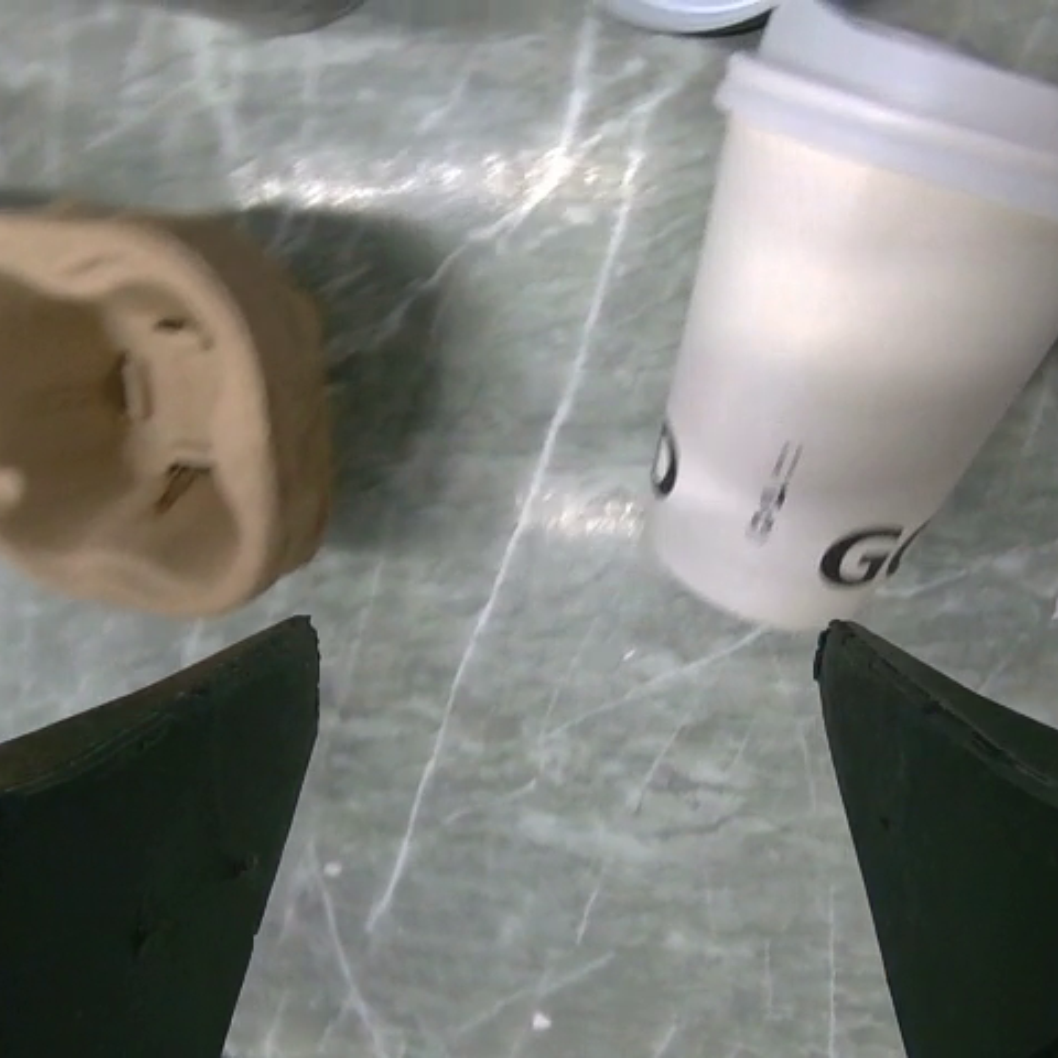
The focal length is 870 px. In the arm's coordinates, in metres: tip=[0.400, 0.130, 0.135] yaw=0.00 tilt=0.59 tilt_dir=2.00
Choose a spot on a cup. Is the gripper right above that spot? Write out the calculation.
Cup: at (924, 203)
Where the gripper would land: (653, 514)
Error right in the picture: about 0.052 m
Error up in the picture: about 0.069 m
Picture right, in the arm's axes = (cos(yaw), sin(yaw)) = (cos(0.00), sin(0.00)) = (1.000, 0.000)
Picture up, in the arm's axes = (-sin(yaw), cos(yaw)) = (0.000, 1.000)
Move = error right * picture right + error up * picture up = 0.052 * (1.000, 0.000) + 0.069 * (0.000, 1.000) = (0.052, 0.069) m
Target = tip + move = (0.400, 0.130) + (0.052, 0.069) = (0.452, 0.199) m
Distance to move = sqrt(0.052^2 + 0.069^2) = 0.086 m
Lined up (within 0.02 m)? 0.086 >= 0.02, so no
